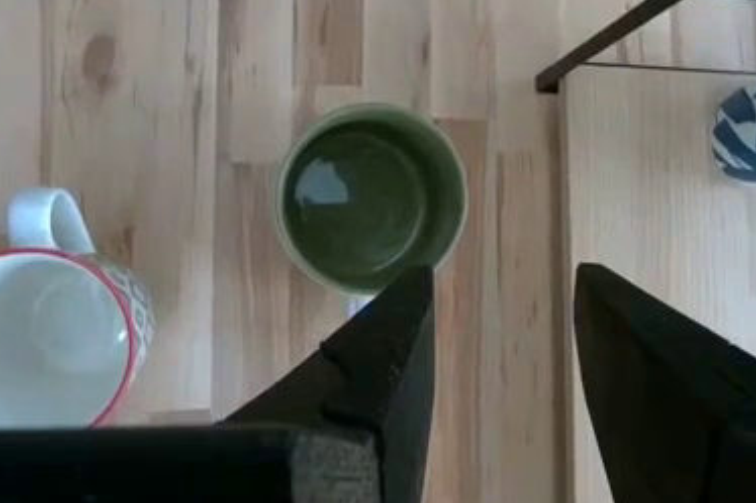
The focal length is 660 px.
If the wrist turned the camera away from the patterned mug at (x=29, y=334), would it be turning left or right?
Right
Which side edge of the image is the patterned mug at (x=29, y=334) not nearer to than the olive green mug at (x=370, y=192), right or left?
Right
